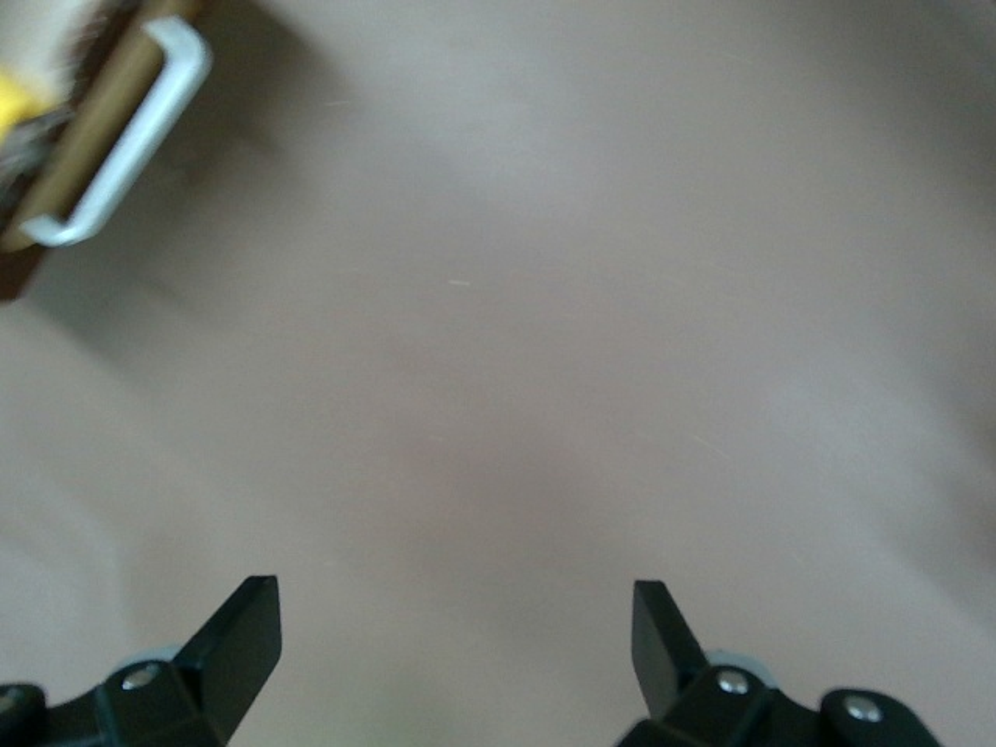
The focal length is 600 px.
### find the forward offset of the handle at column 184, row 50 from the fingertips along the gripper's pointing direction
9.6 inches forward.

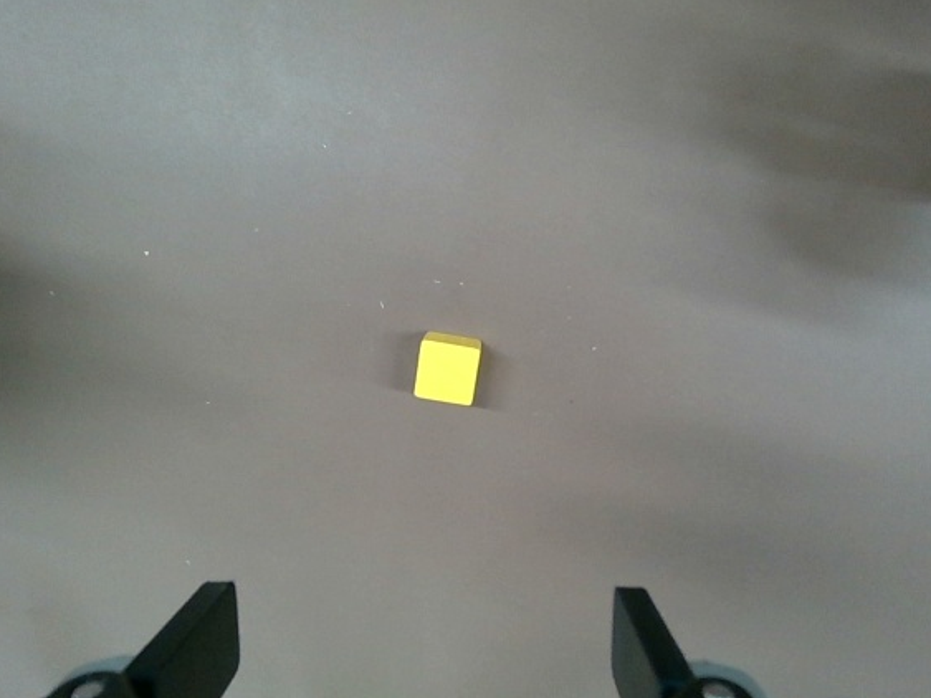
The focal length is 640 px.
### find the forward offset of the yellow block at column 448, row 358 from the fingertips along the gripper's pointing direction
15.1 inches forward.

